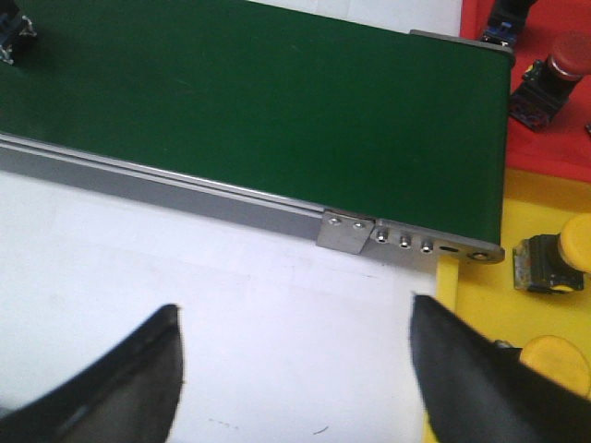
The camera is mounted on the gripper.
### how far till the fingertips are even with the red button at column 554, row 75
25.5 cm.

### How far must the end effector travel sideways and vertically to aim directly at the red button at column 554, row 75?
Right: 18.8 cm, then up: 4.6 cm.

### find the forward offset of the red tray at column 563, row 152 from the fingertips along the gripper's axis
27.6 cm.

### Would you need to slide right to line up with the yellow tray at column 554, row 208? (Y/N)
Y.

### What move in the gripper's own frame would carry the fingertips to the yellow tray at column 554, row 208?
Right: 20.2 cm, then down: 5.4 cm, then forward: 24.3 cm.

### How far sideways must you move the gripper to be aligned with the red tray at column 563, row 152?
Right: 21.9 cm.

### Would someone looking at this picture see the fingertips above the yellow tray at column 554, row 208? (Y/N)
N.

